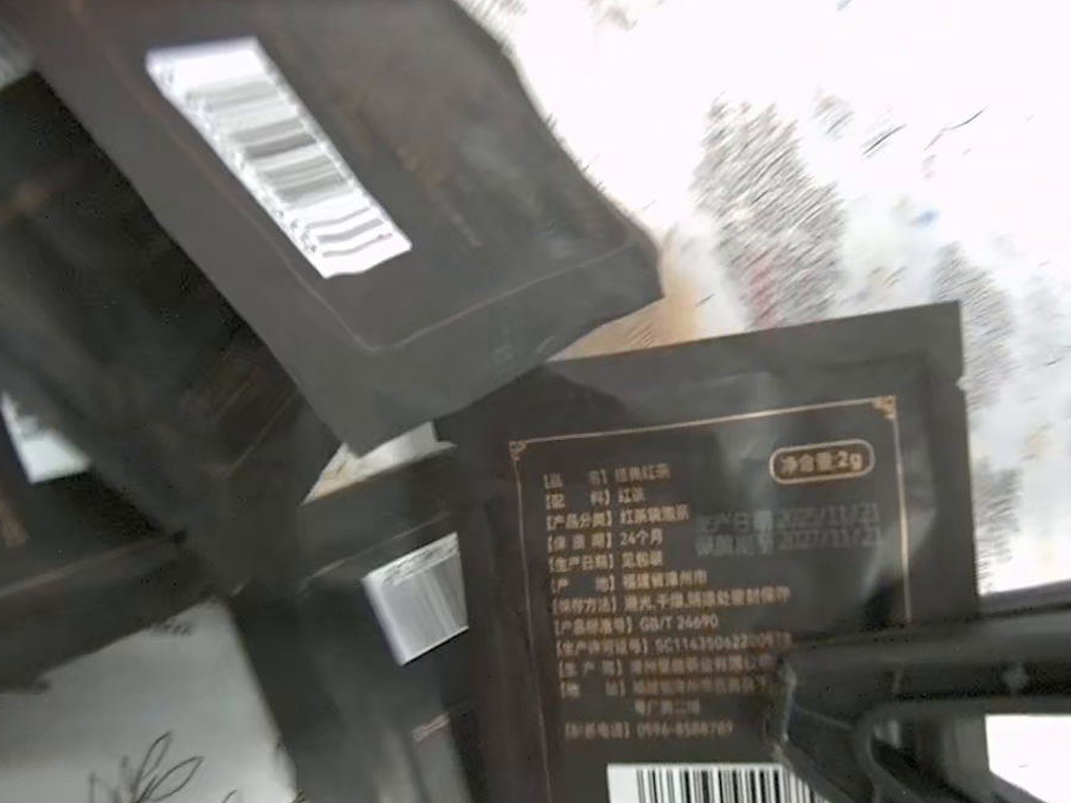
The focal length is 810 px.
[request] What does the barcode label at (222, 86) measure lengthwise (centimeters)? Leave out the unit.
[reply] 3.7
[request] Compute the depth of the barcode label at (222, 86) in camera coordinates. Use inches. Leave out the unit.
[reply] 4.3
